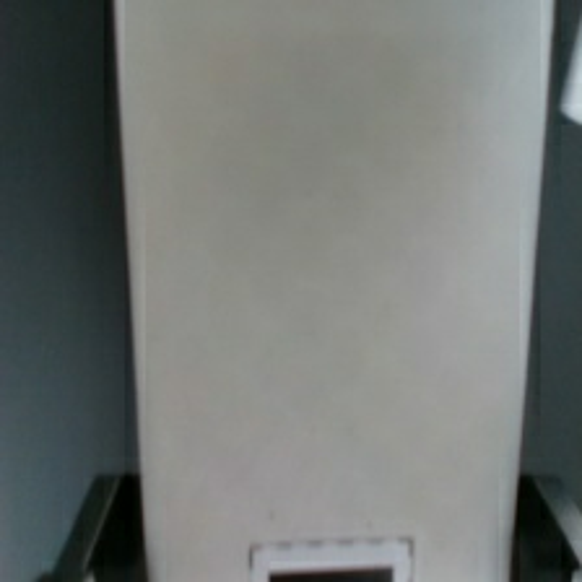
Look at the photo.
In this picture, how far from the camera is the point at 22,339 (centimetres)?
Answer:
11.0cm.
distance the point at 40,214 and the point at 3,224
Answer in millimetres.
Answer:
The distance is about 9mm.
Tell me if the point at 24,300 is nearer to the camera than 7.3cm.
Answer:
Nope.
